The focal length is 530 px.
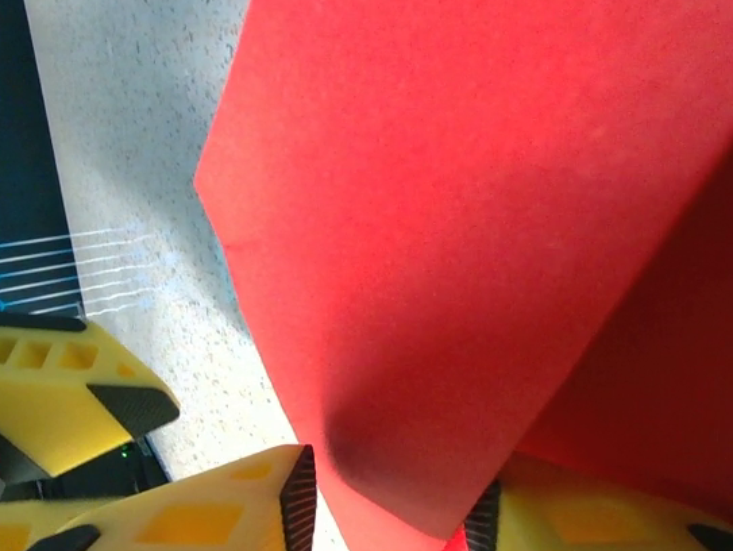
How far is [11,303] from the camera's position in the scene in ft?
2.124

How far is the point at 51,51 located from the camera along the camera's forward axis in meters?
0.449

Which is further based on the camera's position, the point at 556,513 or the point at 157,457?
the point at 157,457

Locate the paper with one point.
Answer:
[487,188]

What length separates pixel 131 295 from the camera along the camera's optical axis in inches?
15.04

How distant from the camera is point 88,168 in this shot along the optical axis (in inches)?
16.56

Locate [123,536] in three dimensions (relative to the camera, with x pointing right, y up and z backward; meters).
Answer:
(-0.029, -0.031, -0.063)

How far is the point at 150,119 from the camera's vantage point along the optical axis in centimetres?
25.2

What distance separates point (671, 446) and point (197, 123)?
18.5 centimetres

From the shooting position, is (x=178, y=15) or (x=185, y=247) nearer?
(x=178, y=15)

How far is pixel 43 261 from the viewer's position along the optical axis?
0.651 meters

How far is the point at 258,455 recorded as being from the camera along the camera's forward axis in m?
0.084

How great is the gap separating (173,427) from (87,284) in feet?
0.974

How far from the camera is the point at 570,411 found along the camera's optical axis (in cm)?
8.5

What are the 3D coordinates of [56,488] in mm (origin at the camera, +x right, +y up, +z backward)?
(-242, -166, -415)

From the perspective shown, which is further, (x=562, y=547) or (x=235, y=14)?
(x=235, y=14)

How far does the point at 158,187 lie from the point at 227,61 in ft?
0.377
